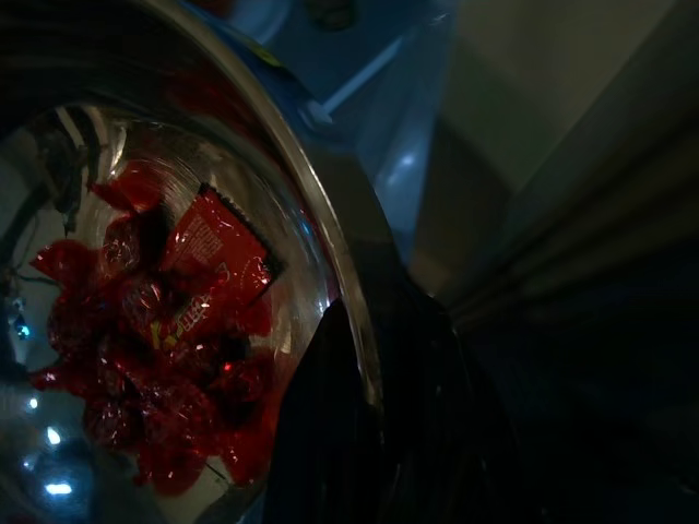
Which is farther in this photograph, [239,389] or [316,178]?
[239,389]

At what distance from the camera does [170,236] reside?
15.0cm

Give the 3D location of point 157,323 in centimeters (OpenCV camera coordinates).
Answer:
(-6.7, 2.1, 15.2)

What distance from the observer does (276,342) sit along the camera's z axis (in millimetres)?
143

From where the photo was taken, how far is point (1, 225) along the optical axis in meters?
0.170

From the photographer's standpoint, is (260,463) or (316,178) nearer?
(316,178)

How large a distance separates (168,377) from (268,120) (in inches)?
4.49

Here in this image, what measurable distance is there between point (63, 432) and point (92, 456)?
0.015 metres

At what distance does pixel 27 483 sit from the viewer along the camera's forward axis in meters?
0.173

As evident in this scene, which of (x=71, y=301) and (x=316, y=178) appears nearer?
(x=316, y=178)

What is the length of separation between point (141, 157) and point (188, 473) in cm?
11.4

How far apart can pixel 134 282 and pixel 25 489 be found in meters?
0.099

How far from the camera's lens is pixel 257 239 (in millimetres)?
137

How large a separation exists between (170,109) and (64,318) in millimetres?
91

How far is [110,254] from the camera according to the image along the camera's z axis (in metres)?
0.157

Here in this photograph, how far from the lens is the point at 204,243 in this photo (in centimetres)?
14.4

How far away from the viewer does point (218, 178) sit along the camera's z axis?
5.46 inches

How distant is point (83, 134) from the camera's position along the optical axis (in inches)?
6.01

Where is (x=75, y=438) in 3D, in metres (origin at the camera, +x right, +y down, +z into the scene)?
(-0.111, 0.071, 0.178)

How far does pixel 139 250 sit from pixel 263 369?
58 mm

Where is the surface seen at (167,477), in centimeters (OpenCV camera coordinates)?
(-6.9, 8.0, 16.3)
